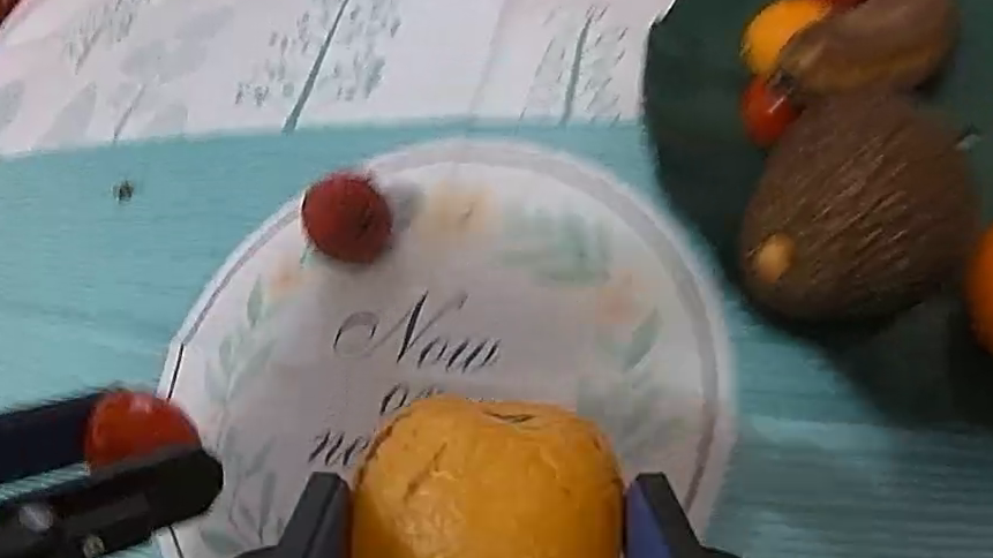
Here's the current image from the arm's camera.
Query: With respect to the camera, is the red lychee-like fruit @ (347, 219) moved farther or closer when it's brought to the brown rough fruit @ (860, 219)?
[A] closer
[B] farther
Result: A
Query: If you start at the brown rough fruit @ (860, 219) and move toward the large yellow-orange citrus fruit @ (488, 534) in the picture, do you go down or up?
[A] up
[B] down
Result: B
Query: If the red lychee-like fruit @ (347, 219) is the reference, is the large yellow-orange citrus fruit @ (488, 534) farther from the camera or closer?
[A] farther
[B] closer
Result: B
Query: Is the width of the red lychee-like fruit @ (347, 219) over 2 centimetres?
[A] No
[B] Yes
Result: B
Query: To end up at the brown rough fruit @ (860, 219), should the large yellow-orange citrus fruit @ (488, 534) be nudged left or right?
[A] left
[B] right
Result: B
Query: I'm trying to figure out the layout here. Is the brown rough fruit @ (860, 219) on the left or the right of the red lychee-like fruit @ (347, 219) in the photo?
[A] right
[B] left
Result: A
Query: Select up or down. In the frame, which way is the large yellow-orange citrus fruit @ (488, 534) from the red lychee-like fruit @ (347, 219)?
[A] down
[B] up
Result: A
